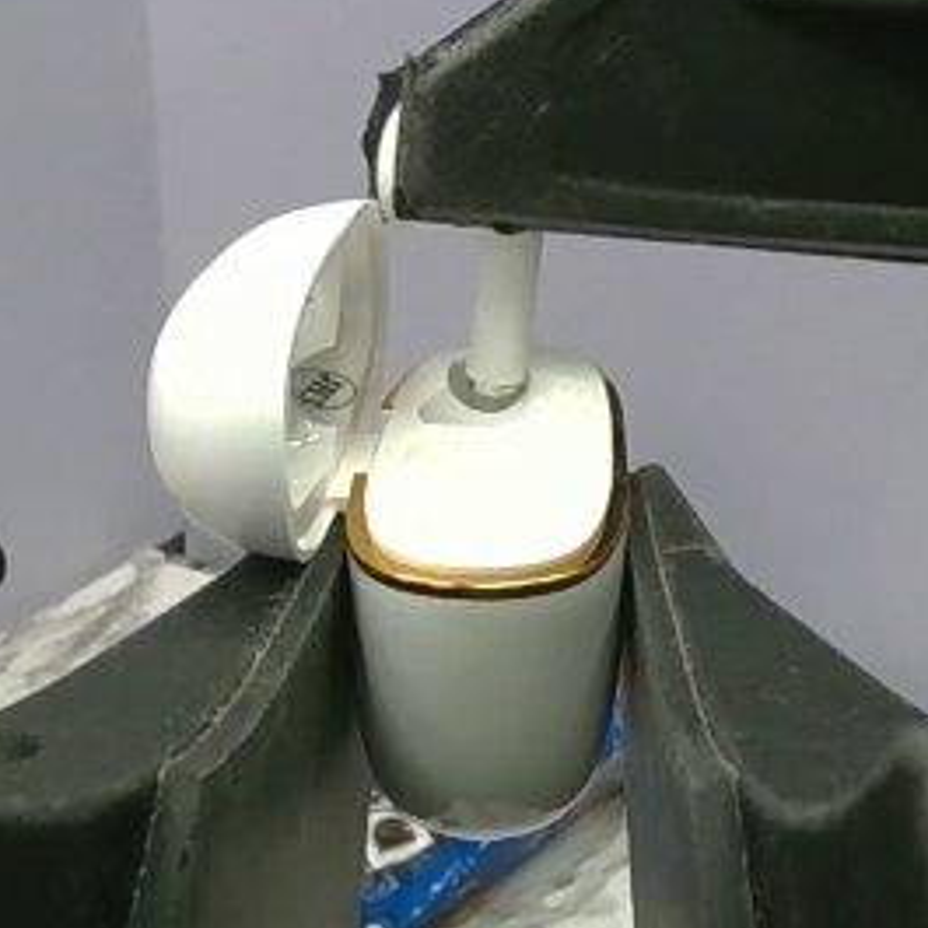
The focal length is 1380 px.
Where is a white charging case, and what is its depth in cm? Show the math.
Position in the image: (485, 513)
Endpoints: (246, 234), (602, 734)
Span in pixels = √((602 − 246)² + (734 − 234)²) = 614 px
Physical span ≈ 5.1 cm
Depth = focal length × physical span ÷ span in pixels = 1380 × 5.1 ÷ 614 = 11.5 cm
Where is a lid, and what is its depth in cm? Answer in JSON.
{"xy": [264, 355], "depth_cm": 10.3}
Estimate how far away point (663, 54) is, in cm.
12.5
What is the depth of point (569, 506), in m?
0.110
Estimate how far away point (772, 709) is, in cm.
8.3
